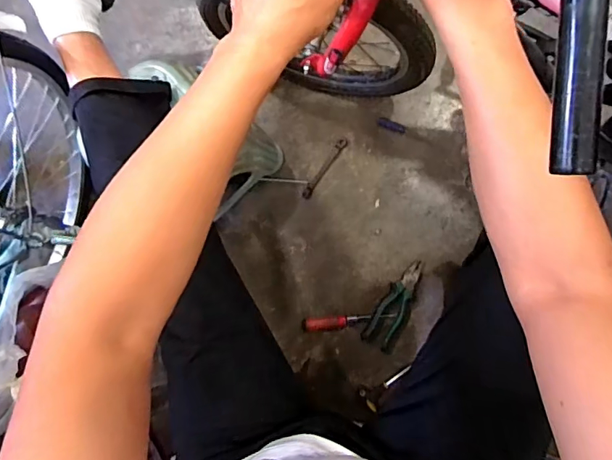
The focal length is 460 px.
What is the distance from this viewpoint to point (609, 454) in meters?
0.26

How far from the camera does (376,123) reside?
93.7 centimetres

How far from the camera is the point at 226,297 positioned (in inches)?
25.56

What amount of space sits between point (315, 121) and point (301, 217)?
20.1cm

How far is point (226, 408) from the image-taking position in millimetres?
597

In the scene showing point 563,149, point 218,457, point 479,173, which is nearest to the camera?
point 563,149

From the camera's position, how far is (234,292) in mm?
660

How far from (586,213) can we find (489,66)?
0.441 ft

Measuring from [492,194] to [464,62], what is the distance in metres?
0.11

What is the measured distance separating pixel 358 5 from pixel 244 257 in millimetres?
569

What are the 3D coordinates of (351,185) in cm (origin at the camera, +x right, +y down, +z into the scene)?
(9.3, -9.1, 93.1)

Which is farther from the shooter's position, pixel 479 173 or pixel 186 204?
pixel 479 173

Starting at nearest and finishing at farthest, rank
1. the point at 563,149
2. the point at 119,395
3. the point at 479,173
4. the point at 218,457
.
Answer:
the point at 563,149 → the point at 119,395 → the point at 479,173 → the point at 218,457

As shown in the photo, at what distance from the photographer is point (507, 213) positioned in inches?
14.12

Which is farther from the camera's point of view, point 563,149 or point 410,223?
point 410,223

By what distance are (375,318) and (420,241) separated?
0.18 metres

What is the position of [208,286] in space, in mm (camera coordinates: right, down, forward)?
(-134, 78, 636)

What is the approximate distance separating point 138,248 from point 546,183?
301 mm

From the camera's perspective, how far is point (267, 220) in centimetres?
95.7

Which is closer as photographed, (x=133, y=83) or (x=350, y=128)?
(x=133, y=83)

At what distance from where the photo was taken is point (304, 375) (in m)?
0.93

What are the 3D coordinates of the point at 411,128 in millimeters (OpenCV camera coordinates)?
(215, -206, 927)

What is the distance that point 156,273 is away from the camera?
327 mm
